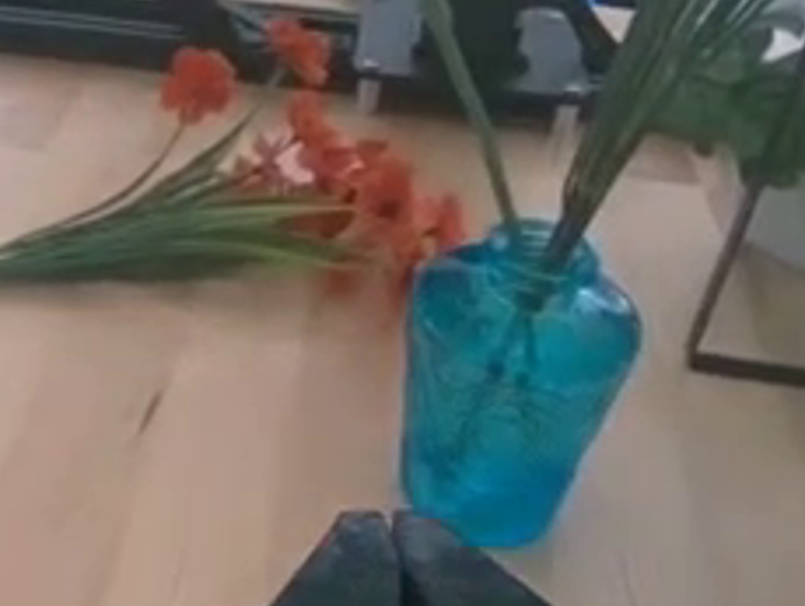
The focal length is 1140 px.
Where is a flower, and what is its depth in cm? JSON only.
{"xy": [197, 82], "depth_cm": 51.5}
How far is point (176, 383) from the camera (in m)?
0.420
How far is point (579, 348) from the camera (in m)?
0.324
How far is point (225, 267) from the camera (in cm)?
47.5
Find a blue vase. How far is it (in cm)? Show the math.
Location: (526, 334)
Edge pixels: (410, 332), (596, 428)
Span in pixels = √((596 - 410)² + (428 - 332)²) = 209 px
Actual span ≈ 6.2 cm
Distance = focal length · actual span / span in pixels = 1140 · 6.2 / 209 = 33.8 cm
